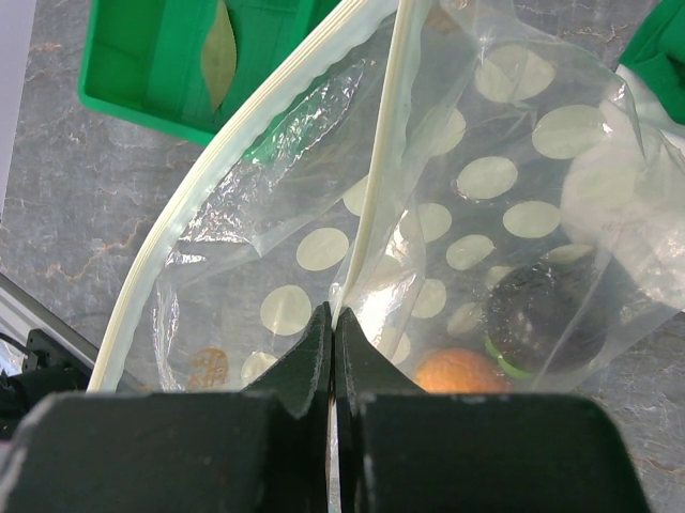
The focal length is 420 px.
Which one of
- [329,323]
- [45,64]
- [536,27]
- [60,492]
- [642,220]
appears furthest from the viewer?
[45,64]

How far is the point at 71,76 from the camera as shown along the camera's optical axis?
0.51 metres

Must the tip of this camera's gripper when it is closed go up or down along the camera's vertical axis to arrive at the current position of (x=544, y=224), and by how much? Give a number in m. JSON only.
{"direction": "up", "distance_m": 0.042}

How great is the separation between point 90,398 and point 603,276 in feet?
0.97

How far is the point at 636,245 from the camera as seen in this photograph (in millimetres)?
254

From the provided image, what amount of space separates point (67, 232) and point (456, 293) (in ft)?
1.60

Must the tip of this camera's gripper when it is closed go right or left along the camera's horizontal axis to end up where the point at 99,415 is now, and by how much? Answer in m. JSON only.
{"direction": "left", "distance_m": 0.017}

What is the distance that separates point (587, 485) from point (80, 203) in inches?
23.16

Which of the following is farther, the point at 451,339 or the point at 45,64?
the point at 45,64

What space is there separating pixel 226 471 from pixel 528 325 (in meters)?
0.27

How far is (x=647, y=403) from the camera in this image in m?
0.26

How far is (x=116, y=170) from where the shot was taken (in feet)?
1.56

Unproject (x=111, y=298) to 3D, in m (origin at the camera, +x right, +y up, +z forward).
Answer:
(-0.267, -0.048, 0.486)

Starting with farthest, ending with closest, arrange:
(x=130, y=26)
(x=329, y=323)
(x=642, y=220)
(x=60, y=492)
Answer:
(x=130, y=26), (x=642, y=220), (x=329, y=323), (x=60, y=492)

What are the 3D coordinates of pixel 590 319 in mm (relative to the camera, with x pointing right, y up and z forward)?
(160, -39, 266)

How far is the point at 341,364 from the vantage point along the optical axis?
9.3 centimetres

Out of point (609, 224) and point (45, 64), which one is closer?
point (609, 224)

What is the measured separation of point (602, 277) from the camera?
26.4 cm

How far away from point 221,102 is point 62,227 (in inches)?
11.50

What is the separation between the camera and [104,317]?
19.44 inches

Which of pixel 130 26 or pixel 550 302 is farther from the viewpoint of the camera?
pixel 130 26

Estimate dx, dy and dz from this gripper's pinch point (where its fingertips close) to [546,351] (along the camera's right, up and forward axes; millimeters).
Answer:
(135, -40, 120)

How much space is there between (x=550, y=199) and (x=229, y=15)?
33.0 cm

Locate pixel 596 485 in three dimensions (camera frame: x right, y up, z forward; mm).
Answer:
(18, -16, 30)

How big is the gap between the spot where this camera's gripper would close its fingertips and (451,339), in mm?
152

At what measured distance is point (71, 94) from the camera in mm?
508

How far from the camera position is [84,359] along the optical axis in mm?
511
